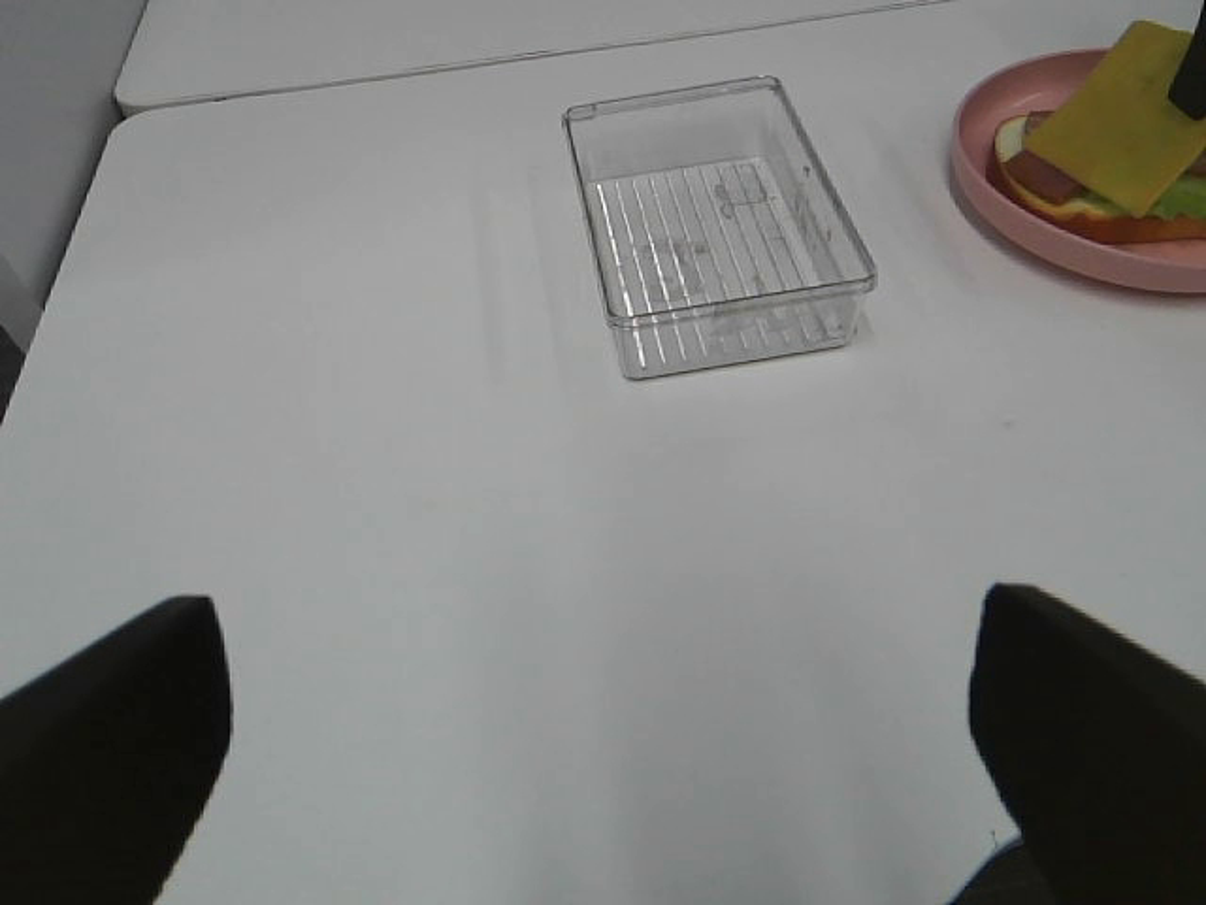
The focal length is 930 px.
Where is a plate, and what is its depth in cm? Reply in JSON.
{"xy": [1041, 83], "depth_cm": 59.7}
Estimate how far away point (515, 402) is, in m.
0.481
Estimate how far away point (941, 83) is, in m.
0.638
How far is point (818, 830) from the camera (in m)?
0.336
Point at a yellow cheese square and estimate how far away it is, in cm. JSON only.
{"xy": [1120, 136], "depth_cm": 49.4}
